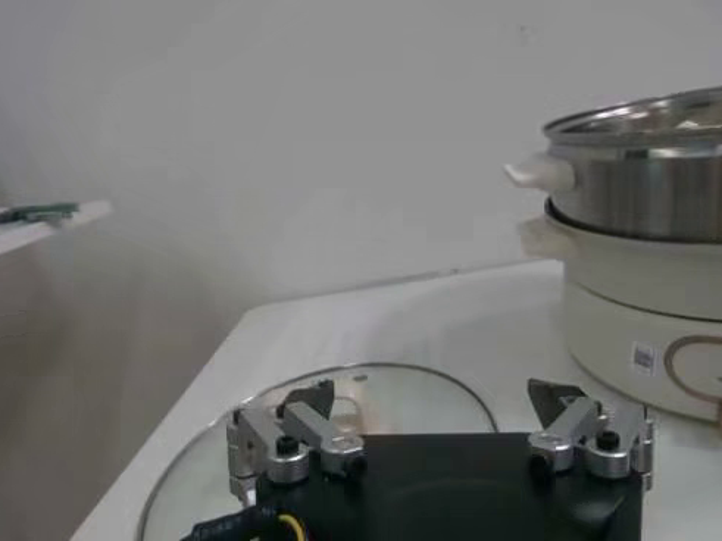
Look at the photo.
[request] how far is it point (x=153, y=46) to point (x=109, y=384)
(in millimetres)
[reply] 543 millimetres
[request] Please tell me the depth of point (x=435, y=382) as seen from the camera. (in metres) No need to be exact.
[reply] 0.46 metres
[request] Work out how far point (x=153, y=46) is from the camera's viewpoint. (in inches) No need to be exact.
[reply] 26 inches
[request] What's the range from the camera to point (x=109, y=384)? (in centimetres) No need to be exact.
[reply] 85 centimetres
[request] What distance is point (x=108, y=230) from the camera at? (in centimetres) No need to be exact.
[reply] 76 centimetres
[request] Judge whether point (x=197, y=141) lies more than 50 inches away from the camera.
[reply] No
